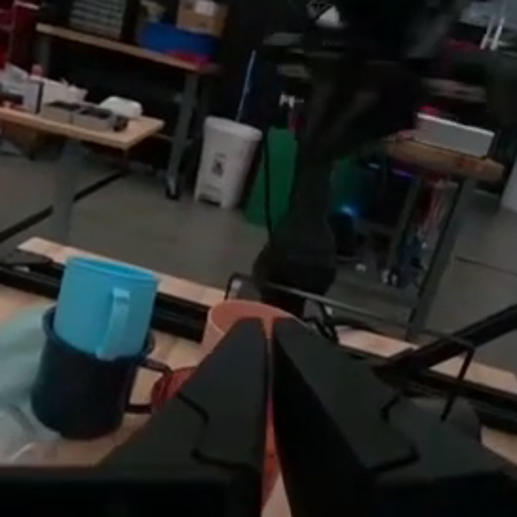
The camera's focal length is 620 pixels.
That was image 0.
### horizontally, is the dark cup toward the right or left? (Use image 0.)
Left.

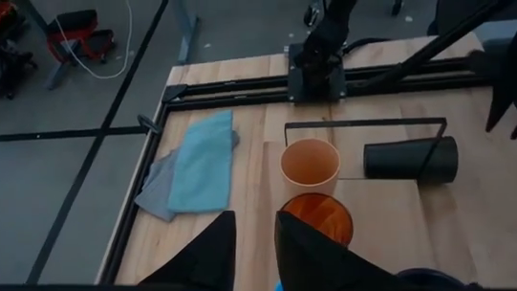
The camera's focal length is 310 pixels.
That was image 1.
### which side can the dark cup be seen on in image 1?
Right.

